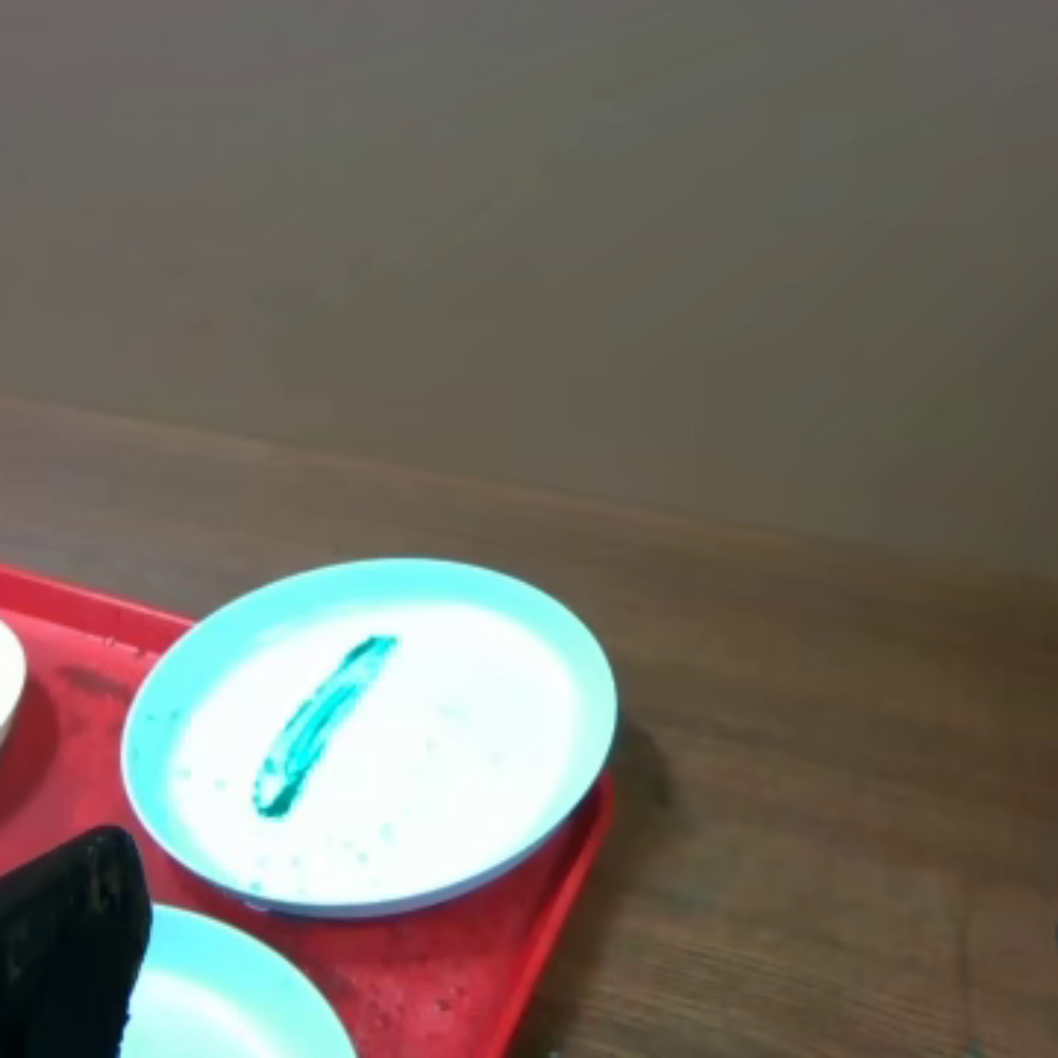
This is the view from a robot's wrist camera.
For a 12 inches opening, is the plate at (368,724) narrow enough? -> Yes
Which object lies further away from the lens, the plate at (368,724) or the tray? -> plate
